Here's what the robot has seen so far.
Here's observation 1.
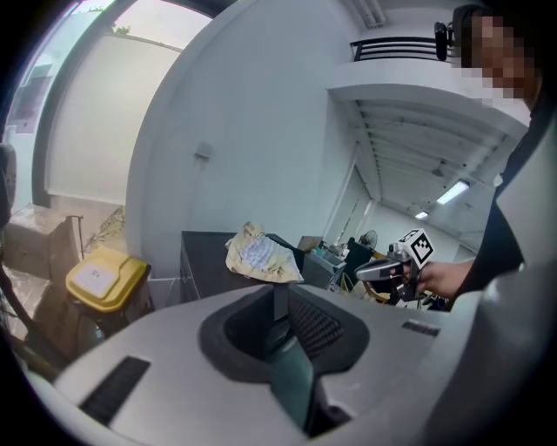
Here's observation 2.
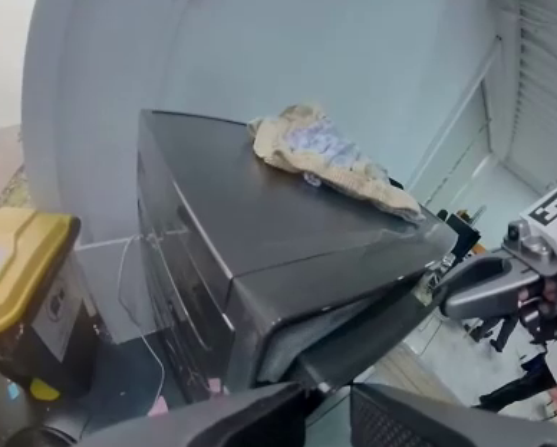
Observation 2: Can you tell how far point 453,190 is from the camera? 3631 mm
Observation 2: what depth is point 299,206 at 207 mm
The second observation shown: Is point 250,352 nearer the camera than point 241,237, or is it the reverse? Point 250,352
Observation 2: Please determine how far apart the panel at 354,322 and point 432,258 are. 168 mm
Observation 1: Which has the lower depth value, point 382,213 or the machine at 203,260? The machine at 203,260
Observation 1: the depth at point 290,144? 1001 mm
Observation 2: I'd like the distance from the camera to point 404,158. 1550 mm
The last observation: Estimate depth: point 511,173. 3366 mm
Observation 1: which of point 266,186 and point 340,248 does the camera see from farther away Point 340,248
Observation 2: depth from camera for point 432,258 214 mm
